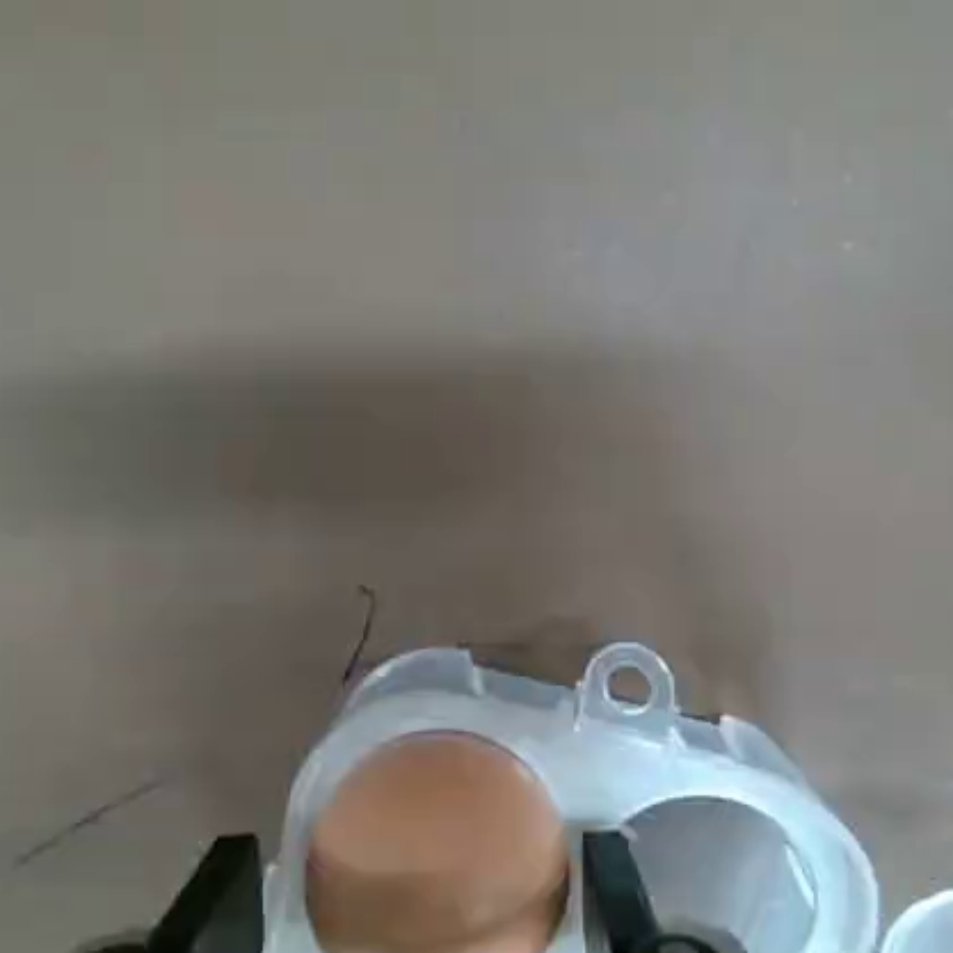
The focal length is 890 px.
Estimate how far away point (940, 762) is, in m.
0.175
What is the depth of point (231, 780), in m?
0.185
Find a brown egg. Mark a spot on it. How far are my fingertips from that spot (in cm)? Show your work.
Where the fingertips would meet: pixel (427, 862), depth ≈ 15.6 cm
Brown egg: pixel (439, 855), depth ≈ 13.2 cm
Ahead = object depth - fingertip depth = 13.2 - 15.6 = -2.4 cm
Right of the fingertips ≈ 0.3 cm
Down from the fingertips ≈ -0.9 cm
Straight-line distance = √(ahead² + right² + down²) = √((-2.4)² + 0.3² + (-0.9)²) = 2.6 cm
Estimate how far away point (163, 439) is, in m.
0.172
